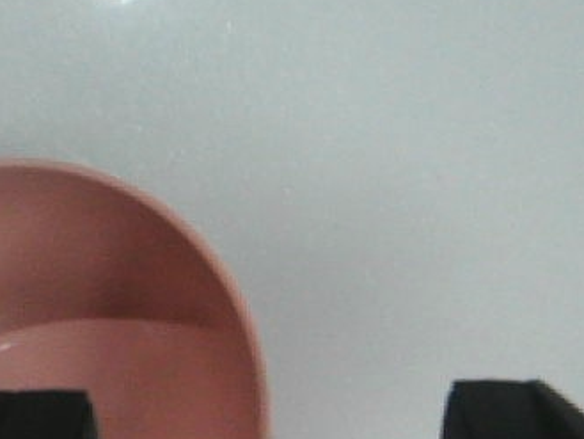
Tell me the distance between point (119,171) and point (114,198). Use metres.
0.063

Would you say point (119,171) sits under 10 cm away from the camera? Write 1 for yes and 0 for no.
0

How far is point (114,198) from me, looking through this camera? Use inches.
8.9

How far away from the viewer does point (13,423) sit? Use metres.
0.099

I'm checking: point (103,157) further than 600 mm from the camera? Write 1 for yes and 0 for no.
0

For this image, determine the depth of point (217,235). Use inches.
11.2

